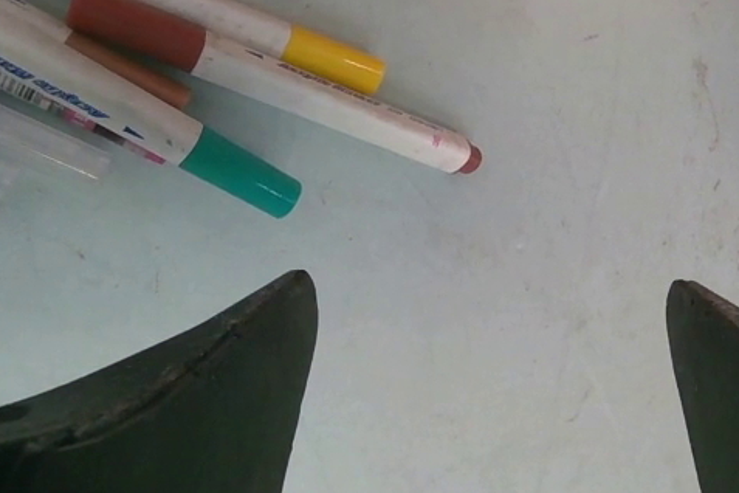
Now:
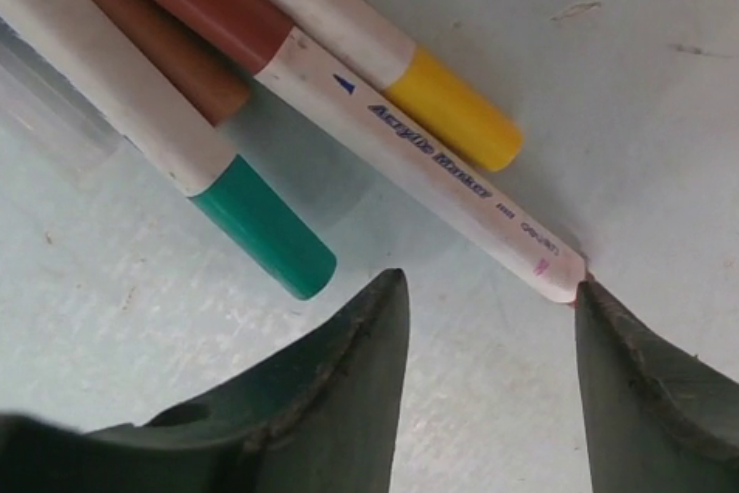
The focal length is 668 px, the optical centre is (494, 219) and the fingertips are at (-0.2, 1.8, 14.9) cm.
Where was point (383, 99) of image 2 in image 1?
[283, 62]
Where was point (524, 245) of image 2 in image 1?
[418, 129]
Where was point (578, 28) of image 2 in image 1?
out of view
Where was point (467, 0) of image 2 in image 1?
out of view
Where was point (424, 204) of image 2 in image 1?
[338, 128]
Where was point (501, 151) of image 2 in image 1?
[374, 70]
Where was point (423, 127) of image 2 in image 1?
[316, 73]
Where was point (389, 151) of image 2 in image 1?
[302, 88]
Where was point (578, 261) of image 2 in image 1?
[460, 136]
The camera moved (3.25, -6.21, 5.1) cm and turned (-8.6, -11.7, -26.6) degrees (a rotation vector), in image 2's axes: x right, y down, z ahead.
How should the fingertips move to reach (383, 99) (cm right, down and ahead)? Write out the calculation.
Same point in image 1: (283, 62)
Lens distortion: small
Corrected for the turn = (283, 62) rotated by (8.6, 11.7, 26.6) degrees = (530, -89)
Shift in y = -89 − 99 = -188 px
Pixels from centre = -89 − 219 = -308 px
Depth = (focal length × move down − pixels from centre × move ahead) / shift = (668 × (-6.21) − (-308) × 5.1) / (-188) = (-4148.28 − (-1570.8)) / (-188) = -2577.48 / (-188) = 13.7 cm
Right of the camera = (x − centre x) × depth / focal length = (383 − 494) × 13.7 / 668 = -2.3 cm
Down from the camera = (y − centre y) × depth / focal length = (99 − 219) × 13.7 / 668 = -2.5 cm
From the fingertips = (right, down, depth) − fingertips = (-2.3, -2.5, 13.7) − (-0.2, 1.8, 14.9) = (-2.1, -4.3, -1.2) cm
Would the fingertips close on that exact spot? no
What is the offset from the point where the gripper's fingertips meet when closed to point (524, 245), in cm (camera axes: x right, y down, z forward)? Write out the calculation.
Same point in image 1: (418, 129)
Lens distortion: small
Corrected for the turn = (418, 129) rotated by (8.6, 11.7, 26.6) degrees = (624, 33)
Shift in y = 33 − 245 = -212 px
Pixels from centre = 33 − 219 = -186 px
Depth = (focal length × move down − pixels from centre × move ahead) / shift = (668 × (-6.21) − (-186) × 5.1) / (-212) = (-4148.28 − (-948.6)) / (-212) = -3199.68 / (-212) = 15.1 cm
Right of the camera = (x − centre x) × depth / focal length = (524 − 494) × 15.1 / 668 = 0.7 cm
Down from the camera = (y − centre y) × depth / focal length = (245 − 219) × 15.1 / 668 = 0.6 cm
From the fingertips = (right, down, depth) − fingertips = (0.7, 0.6, 15.1) − (-0.2, 1.8, 14.9) = (0.9, -1.2, 0.2) cm
Would the fingertips close on that exact spot? maybe
